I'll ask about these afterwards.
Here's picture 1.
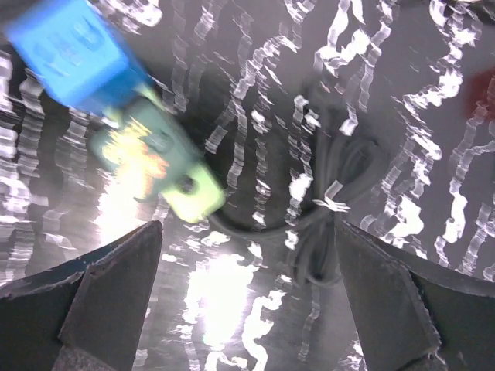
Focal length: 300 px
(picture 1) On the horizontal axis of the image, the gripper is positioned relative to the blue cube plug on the right.
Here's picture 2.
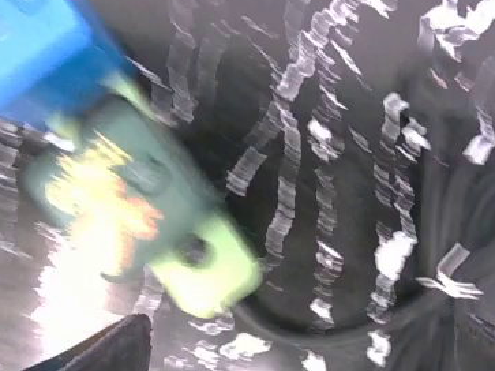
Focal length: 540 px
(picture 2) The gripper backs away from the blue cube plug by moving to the right.
